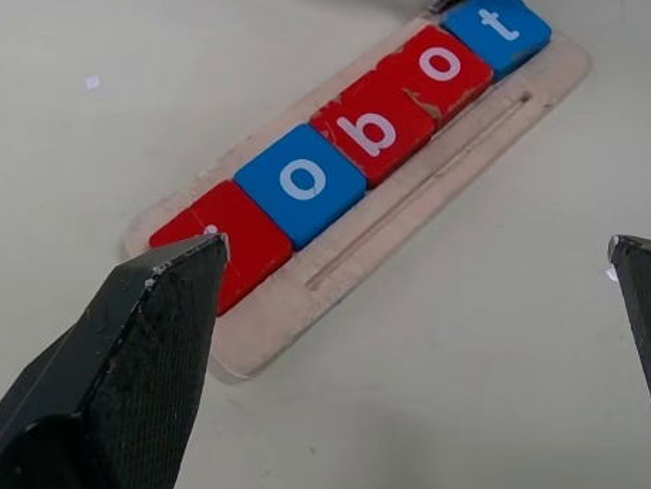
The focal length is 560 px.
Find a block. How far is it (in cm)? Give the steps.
Location: (304, 184)
Endpoints: (270, 146), (336, 219)
Span in the image = sqrt((336 - 270)^2 + (219 - 146)^2) = 98 px
Real span: about 3.2 cm
Distance from the camera = focal length * real span / span in the image = 560 * 3.2 / 98 = 18.3 cm
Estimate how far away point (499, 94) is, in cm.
20.0
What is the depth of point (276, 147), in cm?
17.6
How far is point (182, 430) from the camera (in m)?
0.08
